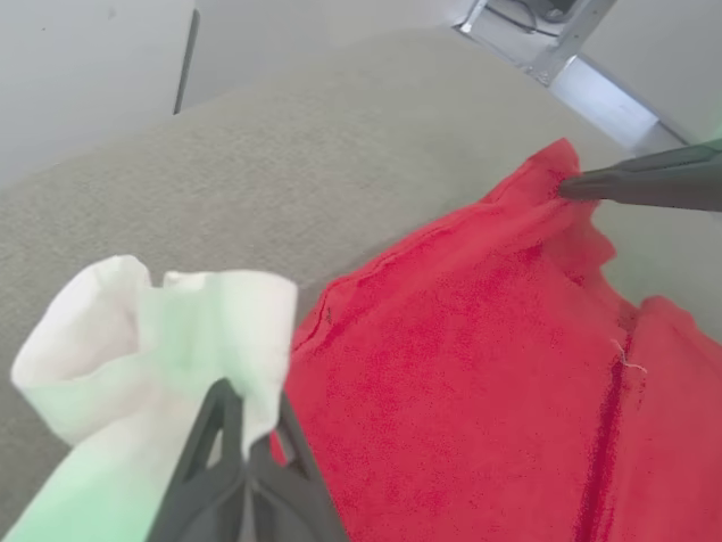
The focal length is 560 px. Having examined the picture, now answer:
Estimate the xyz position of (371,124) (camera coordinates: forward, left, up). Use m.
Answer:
(0.435, -0.006, 0.110)

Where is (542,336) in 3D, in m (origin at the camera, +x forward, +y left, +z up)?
(0.355, -0.105, -0.039)

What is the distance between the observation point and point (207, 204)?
12.41 inches

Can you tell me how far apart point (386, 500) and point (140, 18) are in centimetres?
40.7

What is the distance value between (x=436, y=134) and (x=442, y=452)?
0.263 meters

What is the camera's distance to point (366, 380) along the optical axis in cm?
27.9

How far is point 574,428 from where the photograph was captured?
329 mm

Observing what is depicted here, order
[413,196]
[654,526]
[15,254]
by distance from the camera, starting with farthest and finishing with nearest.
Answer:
[413,196] > [654,526] > [15,254]

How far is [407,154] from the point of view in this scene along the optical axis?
43.1 centimetres

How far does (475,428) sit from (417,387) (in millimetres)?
38

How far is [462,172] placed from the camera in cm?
44.0

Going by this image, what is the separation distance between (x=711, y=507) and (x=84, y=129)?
521mm

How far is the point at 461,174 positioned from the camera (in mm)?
437

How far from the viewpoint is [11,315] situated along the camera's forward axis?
223 mm

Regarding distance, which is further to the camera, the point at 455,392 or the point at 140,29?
the point at 140,29

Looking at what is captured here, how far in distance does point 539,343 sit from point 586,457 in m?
0.066

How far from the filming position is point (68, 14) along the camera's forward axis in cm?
38.1

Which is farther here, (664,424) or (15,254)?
(664,424)

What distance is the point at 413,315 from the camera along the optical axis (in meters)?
0.315

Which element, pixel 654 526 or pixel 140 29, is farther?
pixel 140 29

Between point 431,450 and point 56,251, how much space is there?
20.9 centimetres

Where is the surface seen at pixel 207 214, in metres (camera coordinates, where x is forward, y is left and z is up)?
(0.313, 0.088, 0.033)

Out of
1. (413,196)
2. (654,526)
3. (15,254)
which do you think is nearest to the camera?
(15,254)
